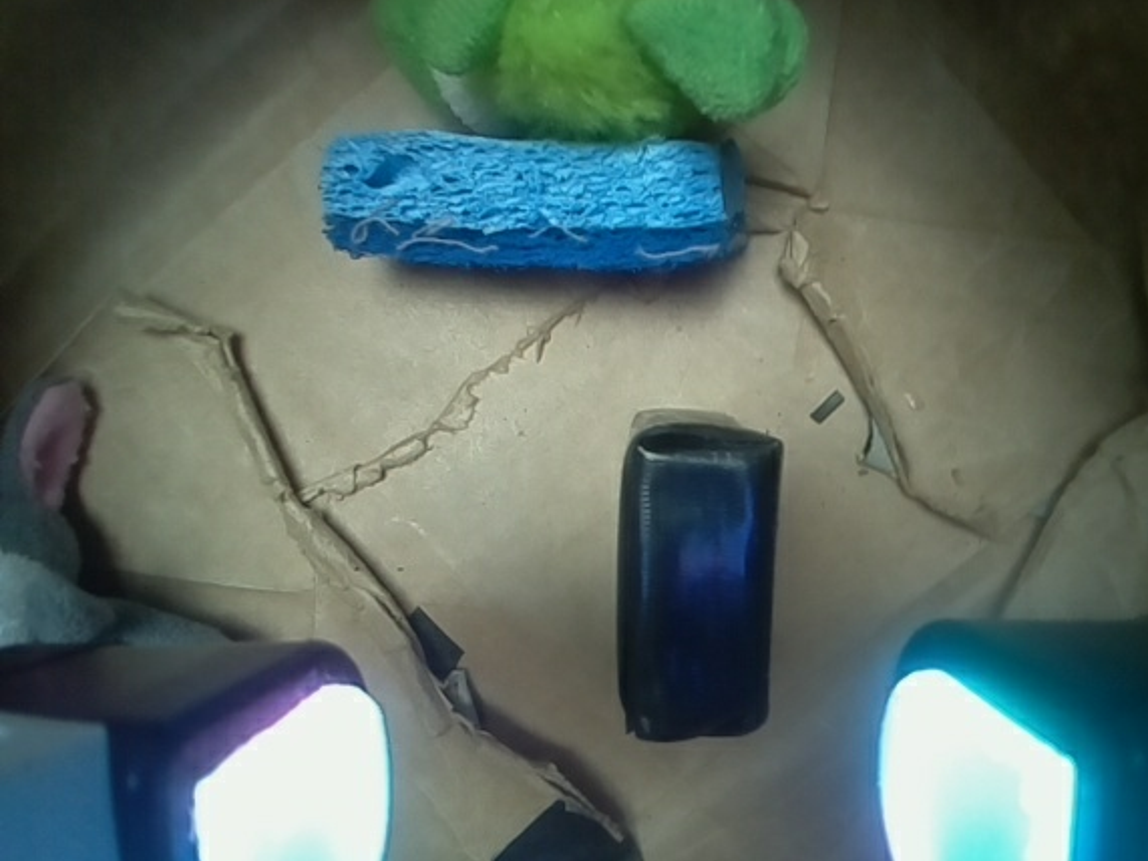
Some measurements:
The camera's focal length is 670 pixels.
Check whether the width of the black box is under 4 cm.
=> yes
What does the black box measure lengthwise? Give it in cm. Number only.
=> 4.8
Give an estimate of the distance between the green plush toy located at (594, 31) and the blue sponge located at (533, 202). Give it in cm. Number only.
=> 2.8
